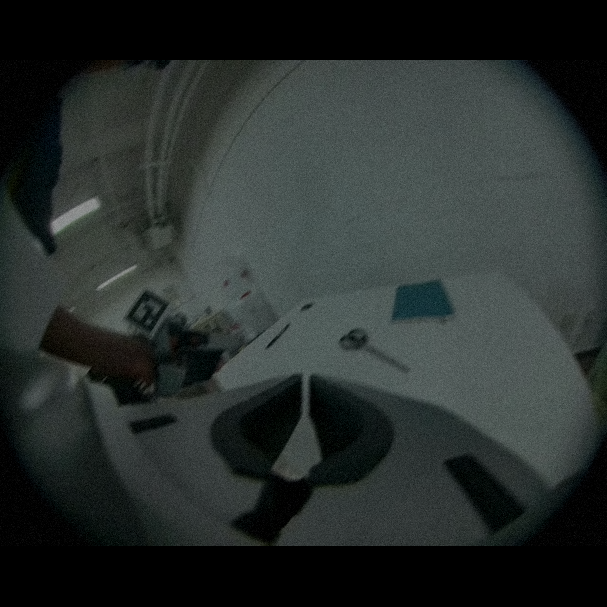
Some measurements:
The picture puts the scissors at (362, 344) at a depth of 31.3 cm.
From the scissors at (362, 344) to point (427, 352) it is 13.8 cm.
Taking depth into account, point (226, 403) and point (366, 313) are 44.2 cm apart.
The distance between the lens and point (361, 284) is 80.6 cm.
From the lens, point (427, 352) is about 21.5 cm away.
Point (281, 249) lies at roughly 104.6 cm from the camera.
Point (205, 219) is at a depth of 152.5 cm.
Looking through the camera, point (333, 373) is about 28.4 cm away.
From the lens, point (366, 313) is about 43.2 cm away.
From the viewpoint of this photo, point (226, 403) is 5.7 cm away.
